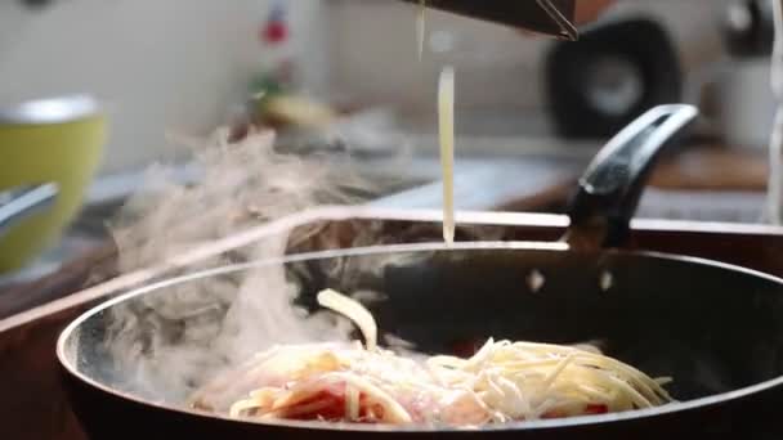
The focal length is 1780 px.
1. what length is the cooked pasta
16.4 cm
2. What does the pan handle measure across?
2.4 cm
